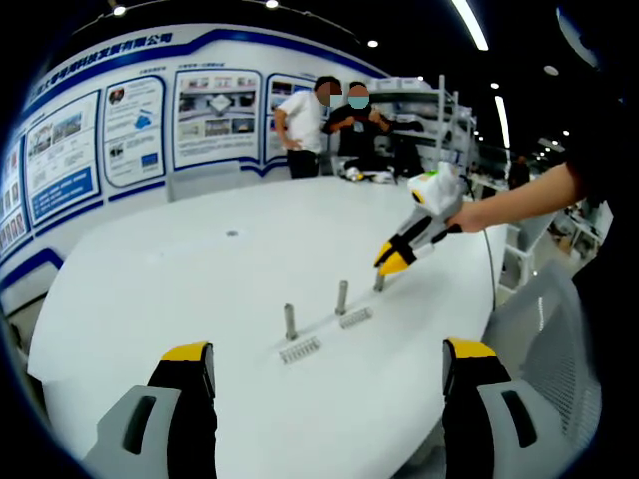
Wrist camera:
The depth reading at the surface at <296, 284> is 37.6 centimeters.
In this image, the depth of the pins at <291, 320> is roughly 24.9 centimeters.
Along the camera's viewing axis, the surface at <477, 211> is 26.8 centimeters out.
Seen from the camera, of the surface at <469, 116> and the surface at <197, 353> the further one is the surface at <469, 116>.
